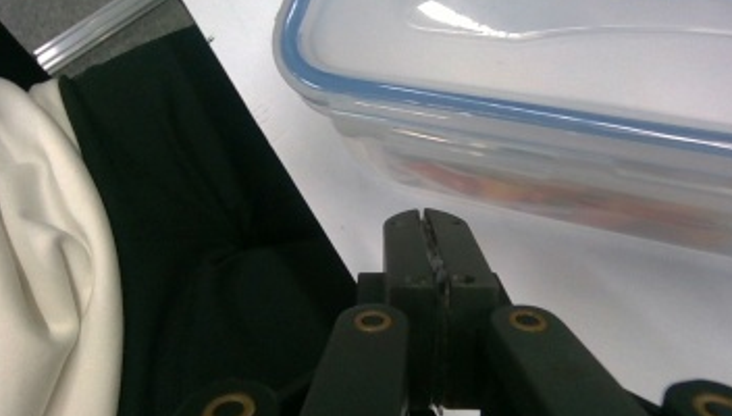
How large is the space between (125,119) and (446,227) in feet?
1.107

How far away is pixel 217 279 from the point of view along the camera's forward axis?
0.317 meters

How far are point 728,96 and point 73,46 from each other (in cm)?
146.6

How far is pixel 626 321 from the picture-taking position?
139 millimetres

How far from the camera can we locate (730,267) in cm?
13.8

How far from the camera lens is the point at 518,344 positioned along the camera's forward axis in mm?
64

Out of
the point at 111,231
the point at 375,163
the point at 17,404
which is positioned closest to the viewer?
the point at 375,163

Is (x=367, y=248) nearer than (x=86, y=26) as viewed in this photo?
Yes

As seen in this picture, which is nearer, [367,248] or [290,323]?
[367,248]

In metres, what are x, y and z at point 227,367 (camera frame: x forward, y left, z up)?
(0.280, 0.085, -0.099)

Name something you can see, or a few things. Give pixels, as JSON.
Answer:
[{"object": "blue-rimmed lid", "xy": [568, 88]}]

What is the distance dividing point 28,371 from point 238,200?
0.168m

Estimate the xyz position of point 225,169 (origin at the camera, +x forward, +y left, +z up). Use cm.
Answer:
(36.2, 11.0, 3.0)

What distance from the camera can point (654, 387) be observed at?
13.1 centimetres

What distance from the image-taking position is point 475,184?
0.531 ft

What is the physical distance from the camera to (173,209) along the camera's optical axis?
1.107ft

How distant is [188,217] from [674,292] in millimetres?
306

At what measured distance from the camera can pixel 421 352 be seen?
78 mm
